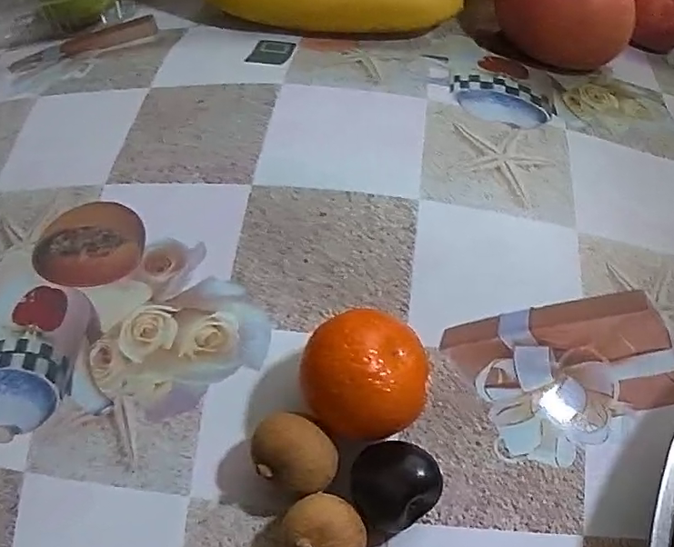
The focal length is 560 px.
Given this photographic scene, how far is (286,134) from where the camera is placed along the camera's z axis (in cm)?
24.1

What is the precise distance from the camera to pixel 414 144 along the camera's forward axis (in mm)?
239

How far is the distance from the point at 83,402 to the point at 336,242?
11.1 cm

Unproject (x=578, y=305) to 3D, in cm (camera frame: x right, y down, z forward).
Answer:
(9.3, 0.9, 20.2)

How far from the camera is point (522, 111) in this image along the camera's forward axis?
0.26m

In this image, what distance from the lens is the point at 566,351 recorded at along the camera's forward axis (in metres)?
0.19

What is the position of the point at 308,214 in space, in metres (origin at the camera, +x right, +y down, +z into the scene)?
(-0.011, -0.023, 0.220)

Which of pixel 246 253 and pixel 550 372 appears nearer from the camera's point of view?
pixel 550 372

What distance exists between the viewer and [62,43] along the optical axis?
0.976 ft

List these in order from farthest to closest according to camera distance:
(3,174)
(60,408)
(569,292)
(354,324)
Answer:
(3,174) > (569,292) > (60,408) > (354,324)

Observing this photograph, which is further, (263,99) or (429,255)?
(263,99)

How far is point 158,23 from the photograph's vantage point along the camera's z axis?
0.30 m

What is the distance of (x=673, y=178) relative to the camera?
0.789ft

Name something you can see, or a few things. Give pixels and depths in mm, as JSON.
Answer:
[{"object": "dark plum", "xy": [396, 484], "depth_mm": 151}]

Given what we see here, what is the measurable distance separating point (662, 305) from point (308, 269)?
144 millimetres

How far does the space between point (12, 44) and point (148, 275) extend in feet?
0.79

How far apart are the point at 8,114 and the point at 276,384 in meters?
0.22

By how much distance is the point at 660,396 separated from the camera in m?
0.18
